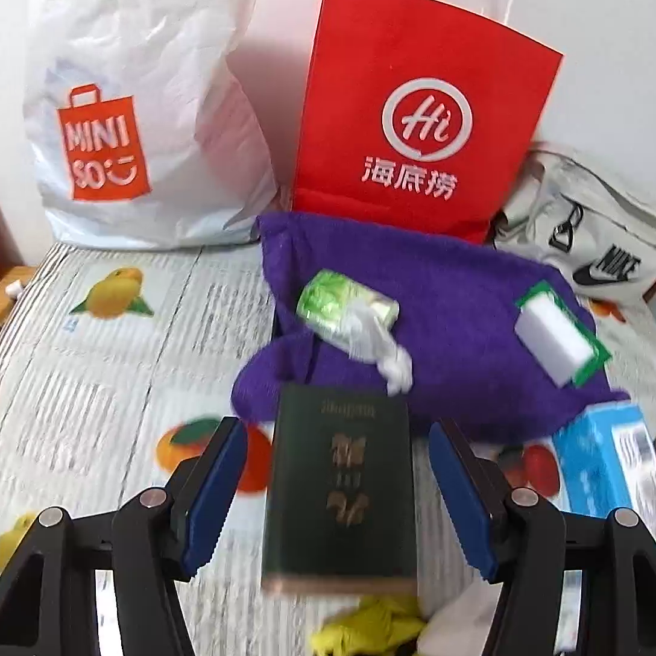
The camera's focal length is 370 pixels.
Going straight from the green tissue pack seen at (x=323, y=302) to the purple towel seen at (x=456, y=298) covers 0.15 meters.
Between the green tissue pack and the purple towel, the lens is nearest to the green tissue pack.
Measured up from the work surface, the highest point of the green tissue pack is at 0.03 meters.
